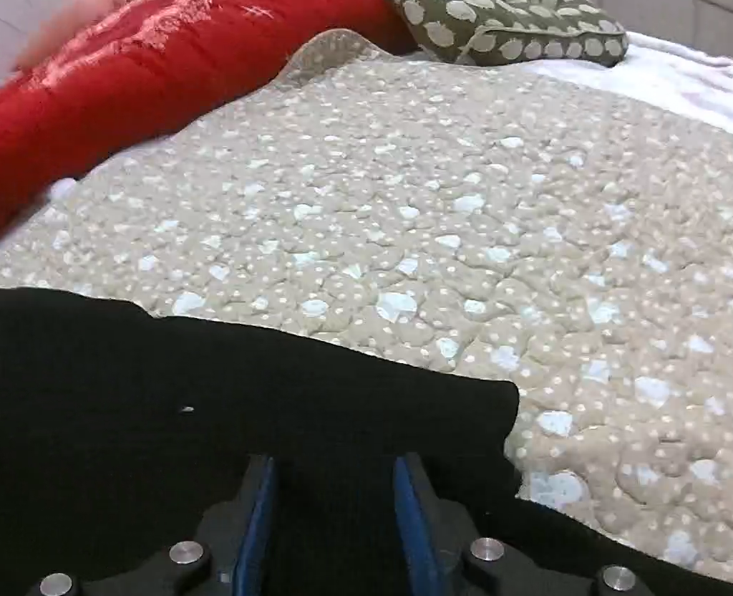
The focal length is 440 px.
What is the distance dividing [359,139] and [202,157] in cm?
13.4

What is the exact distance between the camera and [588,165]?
269mm

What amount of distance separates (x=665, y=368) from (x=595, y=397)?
40 mm

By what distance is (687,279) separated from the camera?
0.187m

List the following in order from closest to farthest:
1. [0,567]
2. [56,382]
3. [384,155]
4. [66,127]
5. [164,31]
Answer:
[0,567], [56,382], [384,155], [66,127], [164,31]

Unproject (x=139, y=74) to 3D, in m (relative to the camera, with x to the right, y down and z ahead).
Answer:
(-0.227, -0.242, 0.375)

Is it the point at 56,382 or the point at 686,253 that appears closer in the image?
the point at 56,382

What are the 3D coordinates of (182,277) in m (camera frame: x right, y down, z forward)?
(-0.094, -0.012, 0.214)

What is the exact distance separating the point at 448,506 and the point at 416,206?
0.184m

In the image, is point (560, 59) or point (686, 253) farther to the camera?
point (560, 59)

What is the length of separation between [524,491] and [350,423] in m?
0.058

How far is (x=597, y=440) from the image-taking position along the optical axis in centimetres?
12.9

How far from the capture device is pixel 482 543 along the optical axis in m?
0.073

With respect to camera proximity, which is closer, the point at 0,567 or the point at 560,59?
the point at 0,567

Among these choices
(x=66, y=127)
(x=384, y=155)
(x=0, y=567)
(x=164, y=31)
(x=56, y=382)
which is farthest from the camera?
(x=164, y=31)

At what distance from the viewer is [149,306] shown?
0.654 feet

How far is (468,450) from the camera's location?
0.398 ft

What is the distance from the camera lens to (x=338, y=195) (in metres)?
0.263

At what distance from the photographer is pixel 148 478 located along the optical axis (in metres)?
0.122

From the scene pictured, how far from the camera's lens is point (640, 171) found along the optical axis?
26.8 cm

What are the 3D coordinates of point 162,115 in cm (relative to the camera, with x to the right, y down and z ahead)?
(-20.9, -20.1, 40.5)

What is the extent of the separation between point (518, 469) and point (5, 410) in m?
0.212

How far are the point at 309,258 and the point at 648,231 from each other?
0.193m
